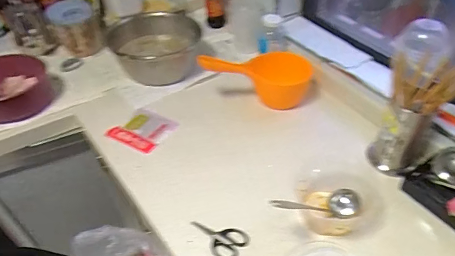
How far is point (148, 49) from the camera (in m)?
0.983
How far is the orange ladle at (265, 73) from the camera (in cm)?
94.5
